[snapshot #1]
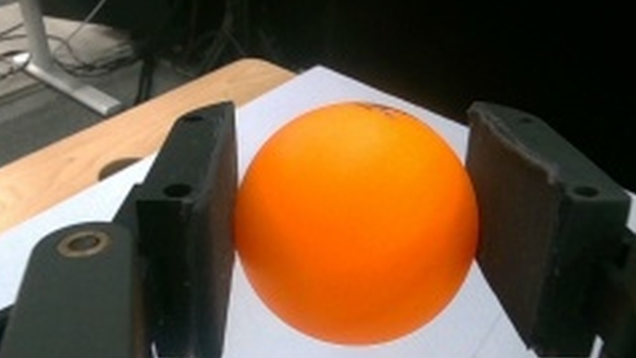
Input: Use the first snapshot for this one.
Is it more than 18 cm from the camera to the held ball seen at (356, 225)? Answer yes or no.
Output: no
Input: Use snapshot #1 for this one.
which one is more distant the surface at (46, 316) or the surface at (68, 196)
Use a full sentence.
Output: Comparing the surface at (68, 196) and the surface at (46, 316), the more distant object is the surface at (68, 196).
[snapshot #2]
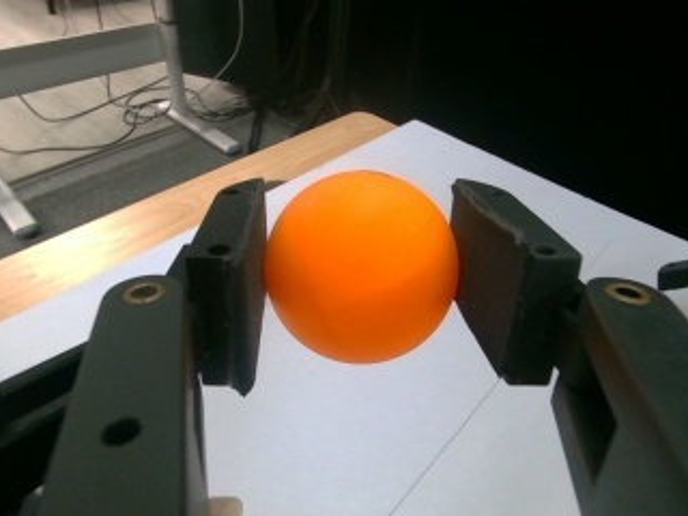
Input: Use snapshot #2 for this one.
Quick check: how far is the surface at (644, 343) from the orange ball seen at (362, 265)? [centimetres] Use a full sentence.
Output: Measured in 3D, the distance from the surface at (644, 343) to the orange ball seen at (362, 265) is 4.9 cm.
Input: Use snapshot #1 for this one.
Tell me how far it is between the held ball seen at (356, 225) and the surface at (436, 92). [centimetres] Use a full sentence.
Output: The estimated distance from the surface at (436, 92) to the held ball seen at (356, 225) is 135.8 cm.
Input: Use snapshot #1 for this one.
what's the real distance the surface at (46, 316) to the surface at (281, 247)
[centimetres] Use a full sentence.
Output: A straight line from the surface at (46, 316) to the surface at (281, 247) would be 4.0 cm long.
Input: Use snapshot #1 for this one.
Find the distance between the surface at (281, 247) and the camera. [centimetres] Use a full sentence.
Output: The camera is separated from the surface at (281, 247) by 9.4 cm.
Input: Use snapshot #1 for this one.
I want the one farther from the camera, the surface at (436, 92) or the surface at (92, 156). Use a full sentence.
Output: Of the surface at (436, 92) and the surface at (92, 156), the one with the larger depth is the surface at (436, 92).
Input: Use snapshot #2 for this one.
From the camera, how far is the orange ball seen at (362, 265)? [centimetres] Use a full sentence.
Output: Relative to the camera, the orange ball seen at (362, 265) sits at a depth of 9.6 cm.
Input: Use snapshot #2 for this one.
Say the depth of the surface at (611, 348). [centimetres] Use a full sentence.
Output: The scene depth at the surface at (611, 348) is 6.6 cm.
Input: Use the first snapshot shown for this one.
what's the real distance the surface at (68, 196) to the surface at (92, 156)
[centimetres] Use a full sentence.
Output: Measured in 3D, the distance from the surface at (68, 196) to the surface at (92, 156) is 5.7 cm.
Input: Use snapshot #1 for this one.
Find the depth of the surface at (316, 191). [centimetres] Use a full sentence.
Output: The surface at (316, 191) appears at a camera distance of 9.1 cm.
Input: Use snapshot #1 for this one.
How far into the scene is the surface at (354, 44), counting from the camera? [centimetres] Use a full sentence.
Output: The surface at (354, 44) has a depth from the camera of 151.9 cm.
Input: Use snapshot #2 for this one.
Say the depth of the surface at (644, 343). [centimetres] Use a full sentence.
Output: Along the camera's viewing axis, the surface at (644, 343) is 6.6 cm out.
